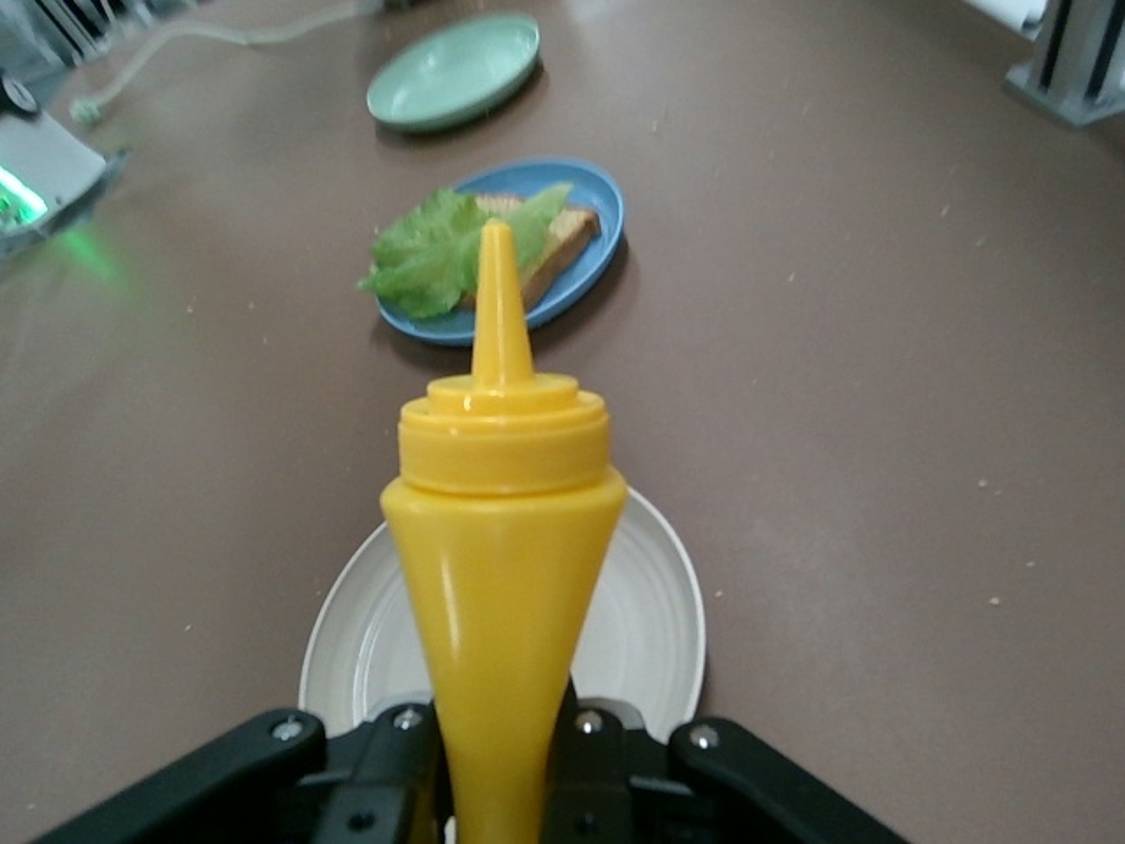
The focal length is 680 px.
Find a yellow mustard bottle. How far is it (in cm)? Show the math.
Location: (505, 496)
Endpoints: (382, 508), (602, 564)
Apparent size = √((602 - 382)² + (564 - 508)²) = 227 px
True size ≈ 3.6 cm
Depth = focal length · true size / apparent size = 680 · 3.6 / 227 = 10.8 cm
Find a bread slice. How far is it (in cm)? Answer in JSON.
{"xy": [575, 227], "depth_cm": 49.3}
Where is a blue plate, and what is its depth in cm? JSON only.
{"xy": [595, 192], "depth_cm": 52.0}
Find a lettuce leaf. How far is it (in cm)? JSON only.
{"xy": [428, 254], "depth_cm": 49.4}
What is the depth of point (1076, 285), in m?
0.368
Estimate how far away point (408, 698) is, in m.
0.137
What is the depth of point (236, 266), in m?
0.652
